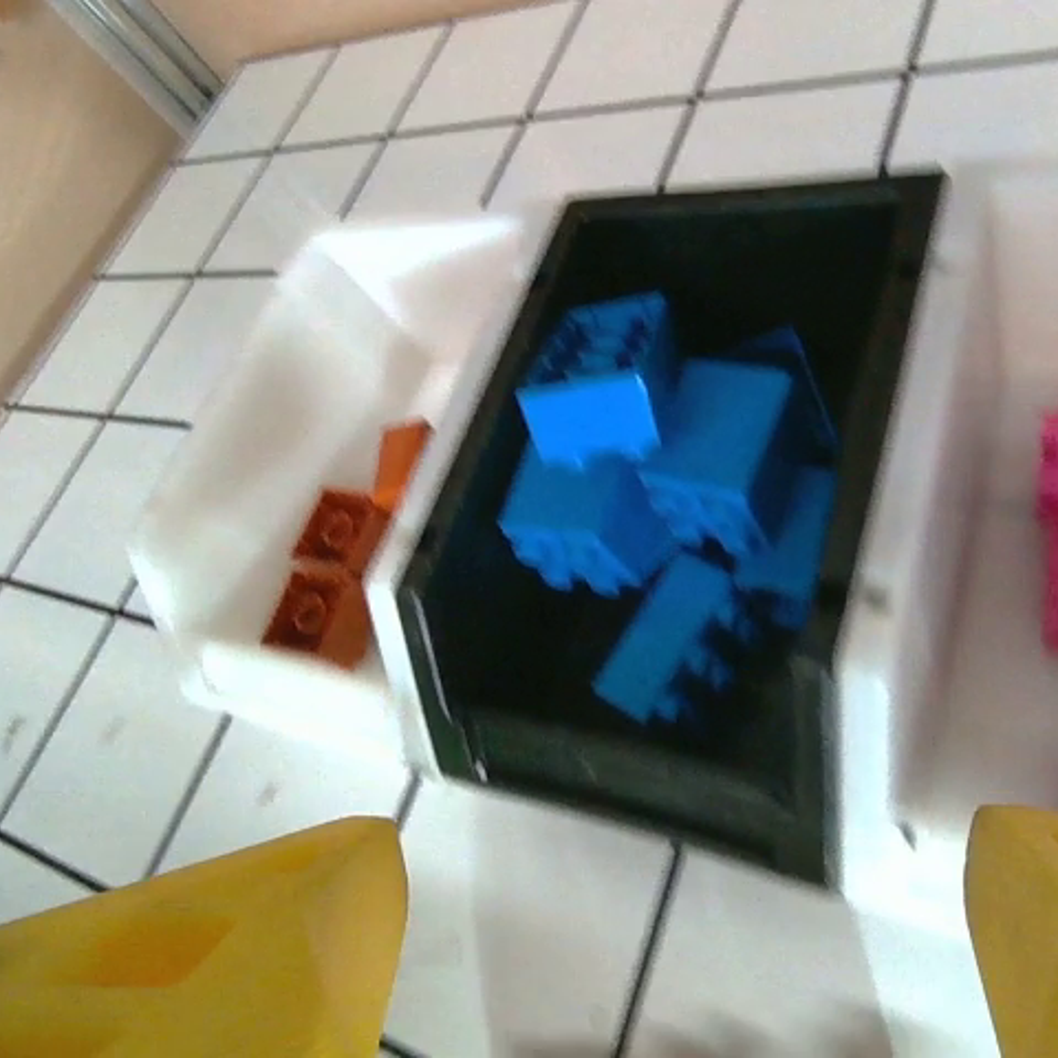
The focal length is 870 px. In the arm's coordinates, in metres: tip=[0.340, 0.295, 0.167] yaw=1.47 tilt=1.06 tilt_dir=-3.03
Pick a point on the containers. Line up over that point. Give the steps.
Containers: at (640, 794)
Where the gripper would land: (909, 979)
Error right in the picture ≈ -0.056 m
Error up in the picture ≈ 0.044 m
Picture right, in the arm's axes = (cos(yaw), sin(yaw)) = (cos(1.47), sin(1.47)) = (0.101, 0.995)
Picture up, in the arm's axes = (-sin(yaw), cos(yaw)) = (-0.995, 0.101)
Move = error right × picture right + error up × picture up = -0.056 × (0.101, 0.995) + 0.044 × (-0.995, 0.101) = (-0.049, -0.051) m
Target = tip + move = (0.340, 0.295) + (-0.049, -0.051) = (0.291, 0.244) m
Length of the move = √((-0.049)² + (-0.051)²) = 0.071 m
Lined up already (within 0.02 m)? 0.071 ≥ 0.02, so no
